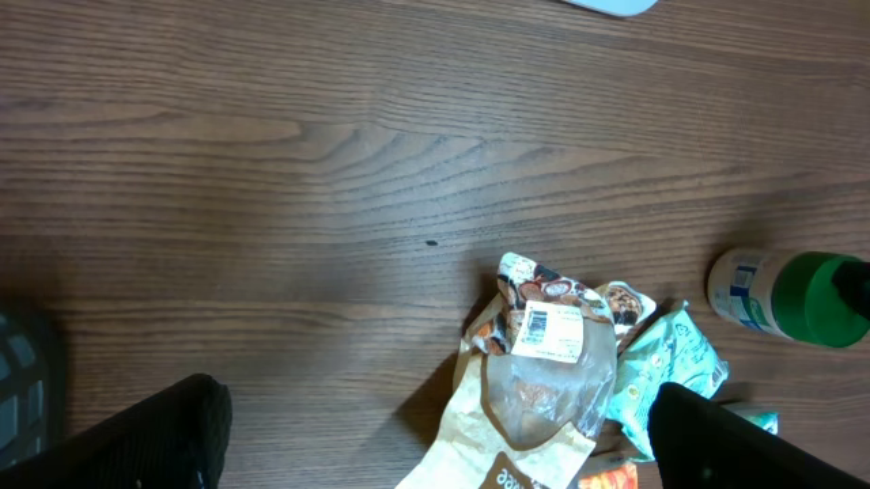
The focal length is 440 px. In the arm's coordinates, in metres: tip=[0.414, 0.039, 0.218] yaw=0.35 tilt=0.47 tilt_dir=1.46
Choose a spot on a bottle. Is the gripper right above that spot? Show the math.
Bottle: at (795, 298)
Spot straight below the gripper: (364, 281)
Offset right in the picture: about 0.290 m
Offset up in the picture: about -0.009 m
Picture right, in the arm's axes = (cos(yaw), sin(yaw)) = (cos(0.35), sin(0.35)) = (0.939, 0.343)
Picture up, in the arm's axes = (-sin(yaw), cos(yaw)) = (-0.343, 0.939)
Move = offset right * picture right + offset up * picture up = 0.290 * (0.939, 0.343) + (-0.009) * (-0.343, 0.939) = (0.275, 0.091) m
Target = tip + move = (0.414, 0.039) + (0.275, 0.091) = (0.689, 0.130) m
Length of the move = sqrt(0.275^2 + 0.091^2) = 0.290 m
Lined up (within 0.02 m)? 0.290 >= 0.02, so no
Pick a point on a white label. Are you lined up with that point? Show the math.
White label: at (551, 323)
Spot straight below the gripper: (364, 281)
Offset right in the picture: about 0.118 m
Offset up in the picture: about -0.025 m
Picture right, in the arm's axes = (cos(yaw), sin(yaw)) = (cos(0.35), sin(0.35)) = (0.939, 0.343)
Picture up, in the arm's axes = (-sin(yaw), cos(yaw)) = (-0.343, 0.939)
Move = offset right * picture right + offset up * picture up = 0.118 * (0.939, 0.343) + (-0.025) * (-0.343, 0.939) = (0.119, 0.017) m
Target = tip + move = (0.414, 0.039) + (0.119, 0.017) = (0.533, 0.056) m
Length of the move = sqrt(0.119^2 + 0.017^2) = 0.120 m
Lined up (within 0.02 m)? 0.120 >= 0.02, so no
